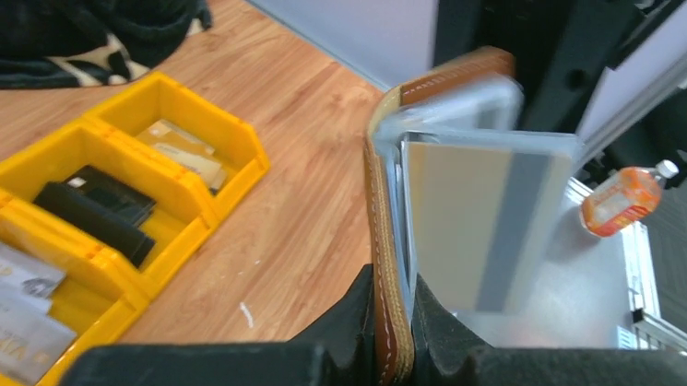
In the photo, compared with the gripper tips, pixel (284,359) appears lower.
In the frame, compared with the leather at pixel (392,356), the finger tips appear higher.
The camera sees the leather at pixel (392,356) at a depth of 80 mm.
